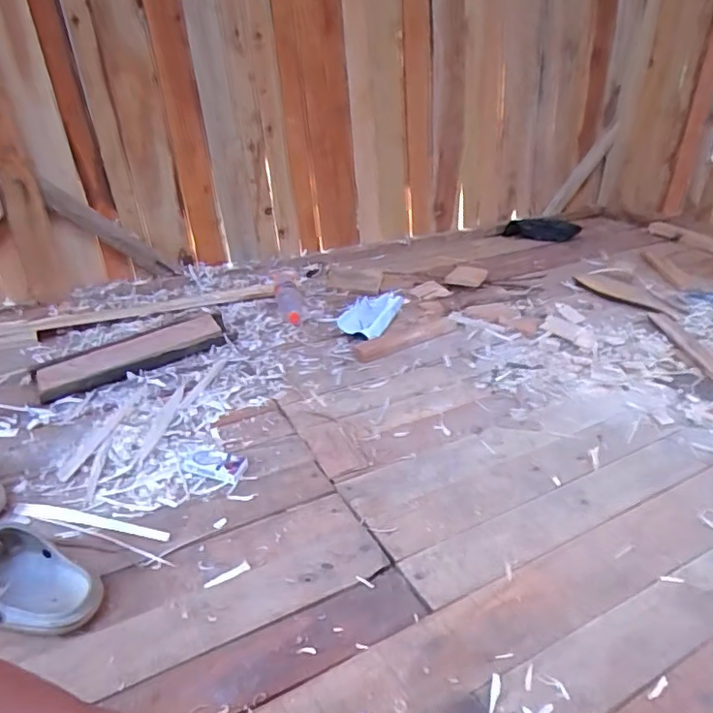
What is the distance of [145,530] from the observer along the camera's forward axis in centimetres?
85.1

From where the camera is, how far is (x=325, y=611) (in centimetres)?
74.4

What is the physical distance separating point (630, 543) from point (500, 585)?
0.215 meters

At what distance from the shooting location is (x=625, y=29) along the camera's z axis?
6.790 ft

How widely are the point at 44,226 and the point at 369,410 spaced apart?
921 mm

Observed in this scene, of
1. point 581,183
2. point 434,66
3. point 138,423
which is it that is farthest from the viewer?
point 581,183

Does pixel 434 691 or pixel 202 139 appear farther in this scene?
pixel 202 139

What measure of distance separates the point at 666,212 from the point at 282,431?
1.861m

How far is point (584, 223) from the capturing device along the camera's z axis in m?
2.230

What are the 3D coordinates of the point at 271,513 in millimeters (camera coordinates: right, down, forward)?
(-132, 246, 894)

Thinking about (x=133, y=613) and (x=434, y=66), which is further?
(x=434, y=66)

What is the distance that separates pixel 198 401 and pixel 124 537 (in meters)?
0.346

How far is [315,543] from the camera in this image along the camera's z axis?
840 millimetres

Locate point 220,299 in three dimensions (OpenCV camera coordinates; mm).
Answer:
(-362, -151, 1525)

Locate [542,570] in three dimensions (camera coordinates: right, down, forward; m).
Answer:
(0.262, 0.300, 0.804)

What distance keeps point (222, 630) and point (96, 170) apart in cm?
123.0

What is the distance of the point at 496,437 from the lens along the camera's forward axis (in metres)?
1.070

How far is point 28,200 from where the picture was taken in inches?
53.07

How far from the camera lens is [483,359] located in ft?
4.248

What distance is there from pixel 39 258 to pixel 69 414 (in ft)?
1.669

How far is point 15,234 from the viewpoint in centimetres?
134.9

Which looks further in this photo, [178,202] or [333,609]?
[178,202]

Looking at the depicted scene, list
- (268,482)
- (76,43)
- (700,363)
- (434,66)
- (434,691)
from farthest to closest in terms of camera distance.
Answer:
1. (434,66)
2. (76,43)
3. (700,363)
4. (268,482)
5. (434,691)
